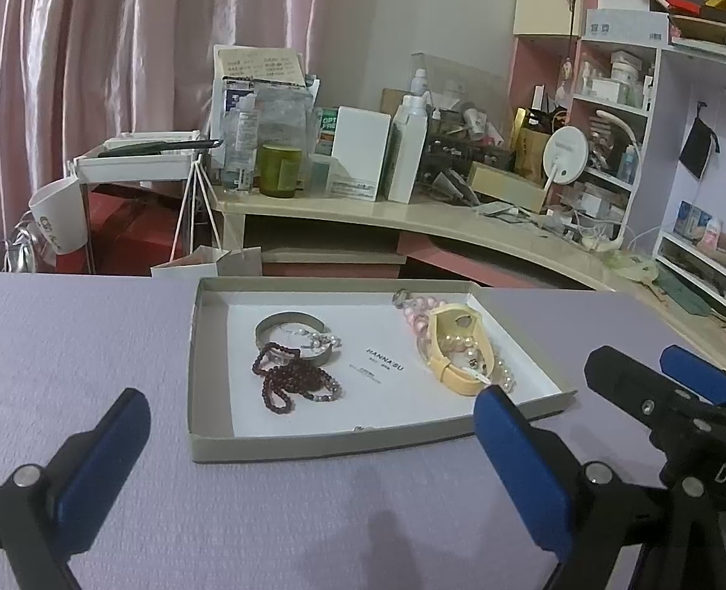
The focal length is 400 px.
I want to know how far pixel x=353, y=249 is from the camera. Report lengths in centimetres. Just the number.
79.9

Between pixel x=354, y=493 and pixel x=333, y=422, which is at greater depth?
pixel x=333, y=422

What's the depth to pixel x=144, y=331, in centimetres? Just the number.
29.2

